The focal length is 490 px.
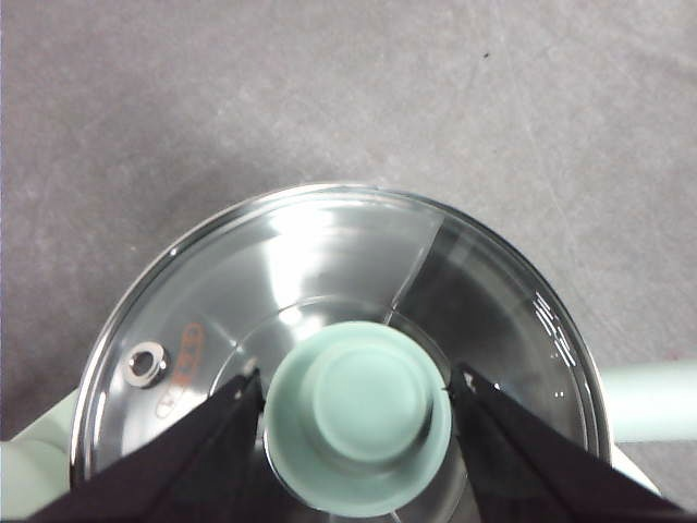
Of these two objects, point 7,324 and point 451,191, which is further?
point 451,191

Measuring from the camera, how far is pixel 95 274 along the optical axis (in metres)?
0.304

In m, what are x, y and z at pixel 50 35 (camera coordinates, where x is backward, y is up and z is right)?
(-0.367, 0.168, -0.227)

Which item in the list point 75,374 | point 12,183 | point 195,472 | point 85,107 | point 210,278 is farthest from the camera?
point 85,107

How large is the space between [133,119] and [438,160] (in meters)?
0.216

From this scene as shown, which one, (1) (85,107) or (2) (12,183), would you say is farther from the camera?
(1) (85,107)

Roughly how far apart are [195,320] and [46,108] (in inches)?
10.52

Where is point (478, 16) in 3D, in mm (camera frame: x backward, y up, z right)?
(-411, 203, 101)

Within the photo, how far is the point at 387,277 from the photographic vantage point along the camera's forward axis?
7.27 inches

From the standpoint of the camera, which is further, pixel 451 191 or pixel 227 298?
pixel 451 191

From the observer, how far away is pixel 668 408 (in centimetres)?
18.6

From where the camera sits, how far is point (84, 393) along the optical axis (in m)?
0.145

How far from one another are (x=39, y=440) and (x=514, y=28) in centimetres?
42.5

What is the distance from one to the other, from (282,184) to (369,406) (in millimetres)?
248

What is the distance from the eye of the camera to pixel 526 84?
38.9 centimetres

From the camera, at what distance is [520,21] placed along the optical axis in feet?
1.355

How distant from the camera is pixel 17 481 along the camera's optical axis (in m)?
0.186

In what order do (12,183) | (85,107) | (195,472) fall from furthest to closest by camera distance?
(85,107) > (12,183) > (195,472)

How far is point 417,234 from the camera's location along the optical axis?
0.592 ft

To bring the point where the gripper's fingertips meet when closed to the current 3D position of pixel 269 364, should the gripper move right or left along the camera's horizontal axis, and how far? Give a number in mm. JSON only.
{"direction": "left", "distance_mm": 32}

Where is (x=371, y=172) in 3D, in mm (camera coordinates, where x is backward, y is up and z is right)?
(-348, 63, 11)

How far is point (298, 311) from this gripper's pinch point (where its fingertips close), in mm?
67

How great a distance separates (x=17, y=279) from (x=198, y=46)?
0.678 ft

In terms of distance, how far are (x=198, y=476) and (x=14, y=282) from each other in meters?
0.278

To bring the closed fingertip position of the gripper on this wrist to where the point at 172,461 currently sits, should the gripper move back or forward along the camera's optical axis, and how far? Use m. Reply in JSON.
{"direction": "back", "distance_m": 0.042}

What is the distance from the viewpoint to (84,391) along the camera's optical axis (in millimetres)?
146

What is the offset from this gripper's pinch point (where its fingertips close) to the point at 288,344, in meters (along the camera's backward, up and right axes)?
(-0.058, -0.001, -0.026)
